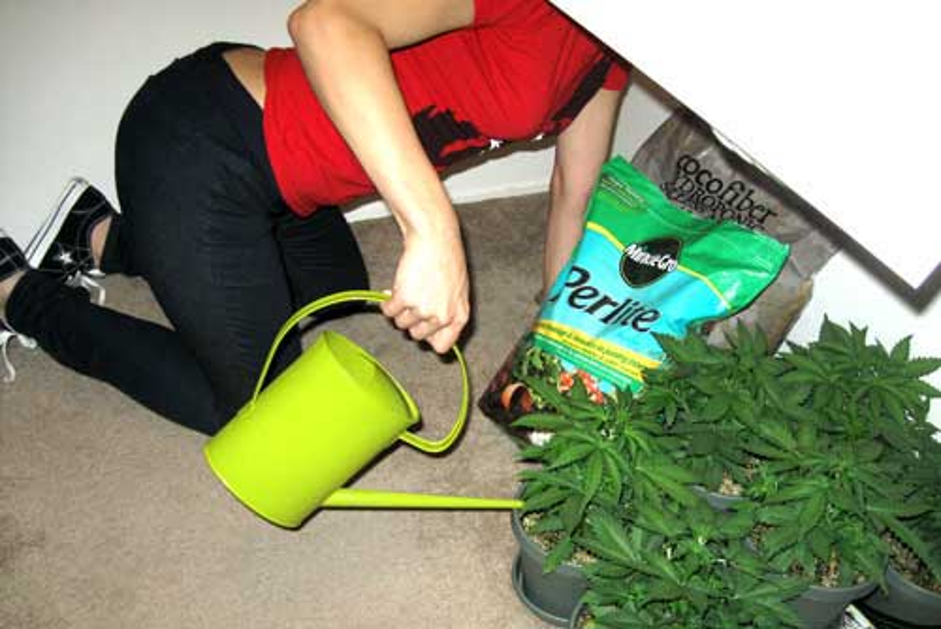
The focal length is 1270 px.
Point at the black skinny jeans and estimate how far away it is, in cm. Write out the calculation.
Position in the image: (194, 255)
Edges: (157, 409), (228, 44)
Size in the image = √((228 - 157)² + (409 - 44)²) = 372 px
Actual size ≈ 43.6 cm
Depth = focal length × actual size / size in the image = 1270 × 43.6 / 372 = 148.8 cm
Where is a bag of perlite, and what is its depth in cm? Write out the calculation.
Position in the image: (629, 296)
Edges: (486, 413), (738, 225)
Size in the image = √((738 - 486)² + (413 - 225)²) = 314 px
Actual size ≈ 39.7 cm
Depth = focal length × actual size / size in the image = 1270 × 39.7 / 314 = 160.6 cm
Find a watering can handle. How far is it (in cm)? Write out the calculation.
Position in the image: (377, 300)
Edges: (292, 315), (463, 424)
Size in the image = √((463 - 292)² + (424 - 315)²) = 203 px
Actual size ≈ 21.6 cm
Depth = focal length × actual size / size in the image = 1270 × 21.6 / 203 = 135.1 cm
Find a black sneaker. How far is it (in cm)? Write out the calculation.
Position in the image: (70, 236)
Edges: (63, 279), (83, 179)
Size in the image = √((83 - 63)² + (279 - 179)²) = 102 px
Actual size ≈ 14.5 cm
Depth = focal length × actual size / size in the image = 1270 × 14.5 / 102 = 180.5 cm
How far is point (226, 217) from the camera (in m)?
1.448
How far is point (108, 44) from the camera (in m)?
1.716
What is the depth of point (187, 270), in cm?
145.5
